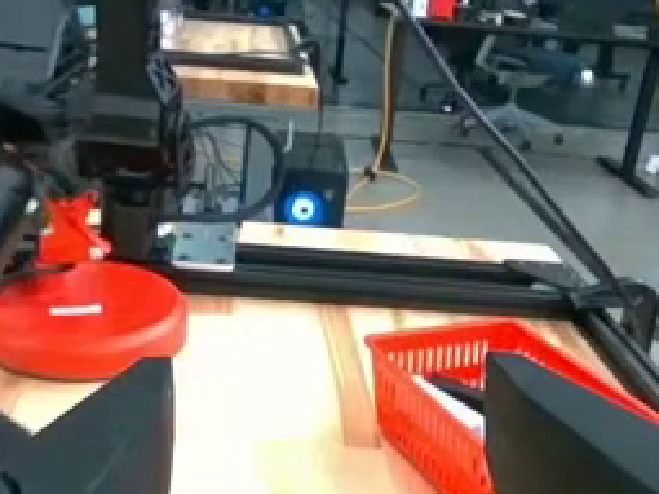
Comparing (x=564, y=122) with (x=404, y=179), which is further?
(x=564, y=122)

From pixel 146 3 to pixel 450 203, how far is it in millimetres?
3139

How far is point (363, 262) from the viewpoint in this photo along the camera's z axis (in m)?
0.739

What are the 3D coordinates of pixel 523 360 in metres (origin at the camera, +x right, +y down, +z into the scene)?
(0.023, 0.014, 0.103)

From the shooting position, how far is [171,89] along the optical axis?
60.2 centimetres

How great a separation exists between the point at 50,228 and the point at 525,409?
0.517 m

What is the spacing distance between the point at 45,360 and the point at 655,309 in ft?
1.547

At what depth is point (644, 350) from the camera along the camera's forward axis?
0.637 metres

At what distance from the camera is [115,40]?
55.8cm

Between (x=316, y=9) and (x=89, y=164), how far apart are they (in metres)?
4.003

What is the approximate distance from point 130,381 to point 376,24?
459.7 cm

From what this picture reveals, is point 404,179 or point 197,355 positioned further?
point 404,179

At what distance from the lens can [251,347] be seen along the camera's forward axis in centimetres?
59.6

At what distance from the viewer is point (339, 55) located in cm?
444.7

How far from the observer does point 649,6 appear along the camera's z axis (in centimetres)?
429.2

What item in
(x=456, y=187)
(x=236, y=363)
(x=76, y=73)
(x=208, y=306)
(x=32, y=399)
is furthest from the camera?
(x=456, y=187)

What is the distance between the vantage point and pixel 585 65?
4.629 meters

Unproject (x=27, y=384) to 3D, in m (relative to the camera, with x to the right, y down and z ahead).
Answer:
(-0.189, 0.085, 0.513)

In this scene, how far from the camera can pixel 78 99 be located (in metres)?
0.393

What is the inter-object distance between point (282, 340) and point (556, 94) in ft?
14.688

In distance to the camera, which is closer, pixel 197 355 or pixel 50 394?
pixel 50 394

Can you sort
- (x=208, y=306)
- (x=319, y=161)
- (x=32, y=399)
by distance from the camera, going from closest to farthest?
(x=32, y=399) < (x=208, y=306) < (x=319, y=161)

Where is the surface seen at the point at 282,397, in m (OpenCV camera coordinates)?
(-0.031, 0.096, 0.539)
